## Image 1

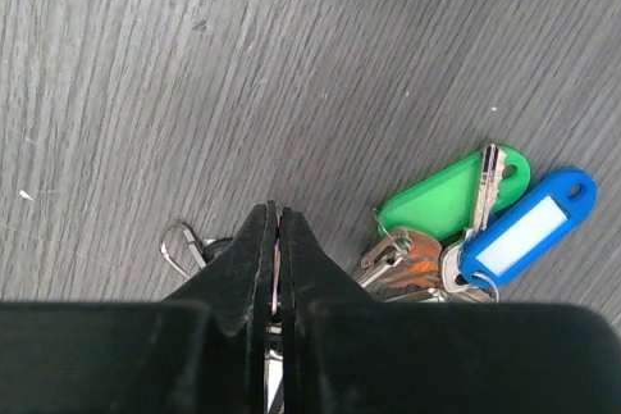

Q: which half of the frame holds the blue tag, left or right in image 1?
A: Right
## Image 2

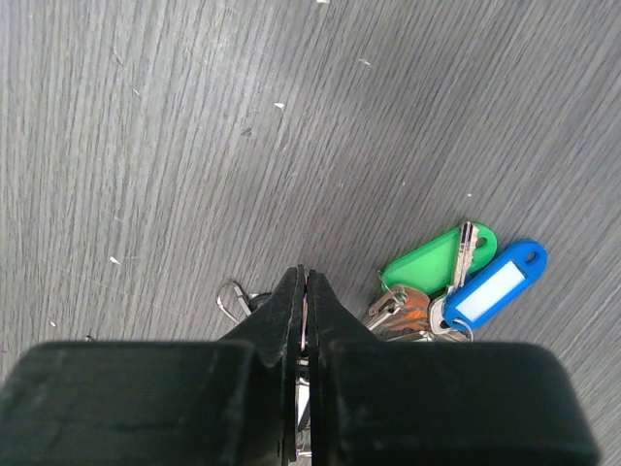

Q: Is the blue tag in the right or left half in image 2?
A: Right
